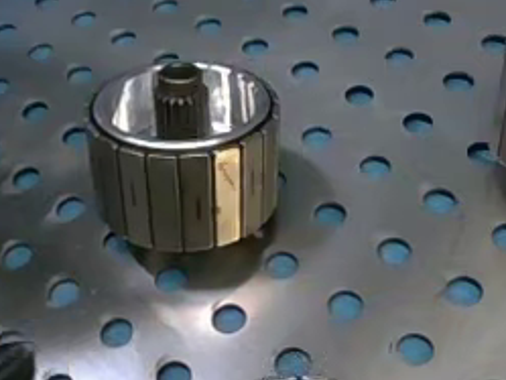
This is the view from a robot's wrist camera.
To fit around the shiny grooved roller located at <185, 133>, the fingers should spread 3 cm.
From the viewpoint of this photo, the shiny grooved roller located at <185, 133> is 14 cm away.
